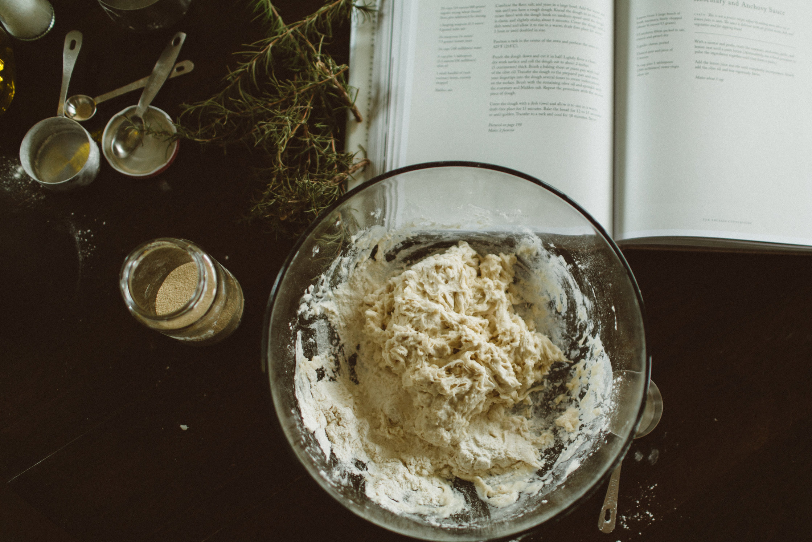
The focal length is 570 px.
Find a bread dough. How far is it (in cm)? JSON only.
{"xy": [430, 380], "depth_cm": 37.8}
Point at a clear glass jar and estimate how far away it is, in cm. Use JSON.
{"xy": [178, 292], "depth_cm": 40.7}
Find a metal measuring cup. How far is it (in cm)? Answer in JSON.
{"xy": [61, 139], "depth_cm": 43.6}
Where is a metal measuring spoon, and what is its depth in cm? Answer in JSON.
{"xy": [615, 480], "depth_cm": 41.6}
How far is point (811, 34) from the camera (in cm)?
44.1
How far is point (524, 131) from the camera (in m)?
0.42
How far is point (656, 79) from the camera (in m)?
0.43
